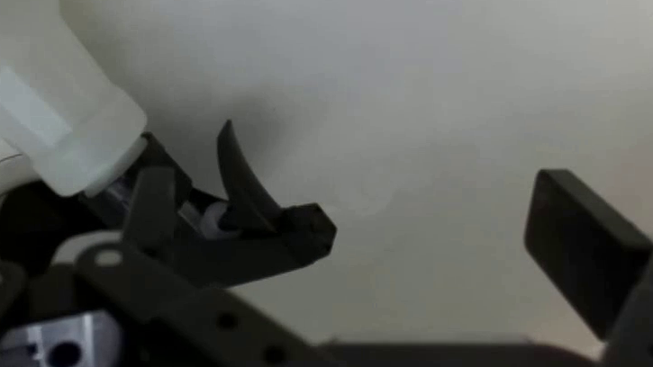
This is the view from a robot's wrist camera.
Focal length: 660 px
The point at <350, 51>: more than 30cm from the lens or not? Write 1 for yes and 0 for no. 0
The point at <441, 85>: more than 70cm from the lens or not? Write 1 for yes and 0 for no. 0
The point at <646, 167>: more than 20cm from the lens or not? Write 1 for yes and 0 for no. 1
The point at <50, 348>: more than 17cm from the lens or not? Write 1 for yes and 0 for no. 0
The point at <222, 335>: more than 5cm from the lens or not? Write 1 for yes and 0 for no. 1
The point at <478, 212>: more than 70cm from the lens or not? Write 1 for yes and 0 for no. 0
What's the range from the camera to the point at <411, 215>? 28.7cm.
